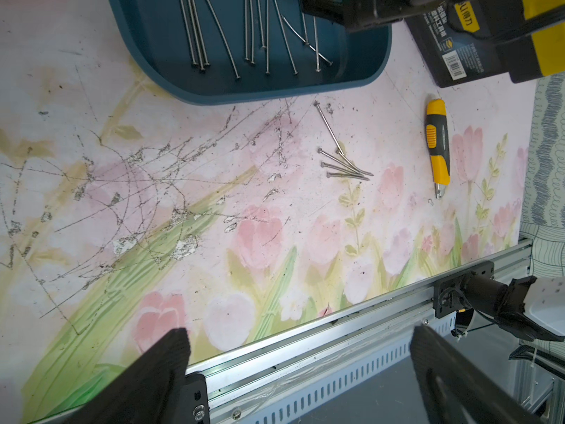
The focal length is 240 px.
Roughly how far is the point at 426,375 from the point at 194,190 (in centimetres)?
23.2

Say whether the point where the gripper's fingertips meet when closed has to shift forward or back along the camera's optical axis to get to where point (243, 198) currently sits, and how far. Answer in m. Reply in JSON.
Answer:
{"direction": "forward", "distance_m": 0.176}

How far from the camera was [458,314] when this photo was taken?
0.492 meters

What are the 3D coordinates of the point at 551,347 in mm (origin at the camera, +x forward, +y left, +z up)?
(590, -720, -340)

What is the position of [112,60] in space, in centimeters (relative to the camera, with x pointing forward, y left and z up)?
(21.0, 14.3, 12.0)

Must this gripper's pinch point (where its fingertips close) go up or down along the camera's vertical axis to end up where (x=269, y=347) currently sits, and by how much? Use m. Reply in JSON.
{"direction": "down", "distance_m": 0.116}

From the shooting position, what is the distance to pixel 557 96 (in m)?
0.519

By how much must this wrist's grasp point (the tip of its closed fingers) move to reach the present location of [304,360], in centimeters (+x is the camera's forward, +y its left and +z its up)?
(24.3, -2.5, -14.8)

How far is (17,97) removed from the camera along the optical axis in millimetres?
194

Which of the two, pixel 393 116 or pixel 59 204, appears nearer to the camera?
pixel 59 204

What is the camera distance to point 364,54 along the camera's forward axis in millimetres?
264

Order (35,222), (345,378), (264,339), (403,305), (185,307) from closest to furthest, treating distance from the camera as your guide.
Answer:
(35,222), (185,307), (264,339), (345,378), (403,305)

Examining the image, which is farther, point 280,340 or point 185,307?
point 280,340

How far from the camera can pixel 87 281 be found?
22.8 centimetres

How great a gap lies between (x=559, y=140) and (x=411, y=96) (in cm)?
50.4

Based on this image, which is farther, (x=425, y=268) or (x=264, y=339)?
(x=425, y=268)

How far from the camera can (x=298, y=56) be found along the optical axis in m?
0.268

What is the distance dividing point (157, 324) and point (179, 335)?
0.196 meters

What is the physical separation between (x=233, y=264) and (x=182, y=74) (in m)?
0.187

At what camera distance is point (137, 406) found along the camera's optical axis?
7.3 centimetres

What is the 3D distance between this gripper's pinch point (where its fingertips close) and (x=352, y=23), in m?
0.184

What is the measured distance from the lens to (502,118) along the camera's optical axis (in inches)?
18.09

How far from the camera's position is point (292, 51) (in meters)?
0.265

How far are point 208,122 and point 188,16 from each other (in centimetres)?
8.7

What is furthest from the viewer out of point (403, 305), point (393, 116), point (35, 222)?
point (403, 305)

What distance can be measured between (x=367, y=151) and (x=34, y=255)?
14.36 inches

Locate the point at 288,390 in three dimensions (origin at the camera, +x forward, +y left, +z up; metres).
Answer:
(0.332, -0.010, -0.229)
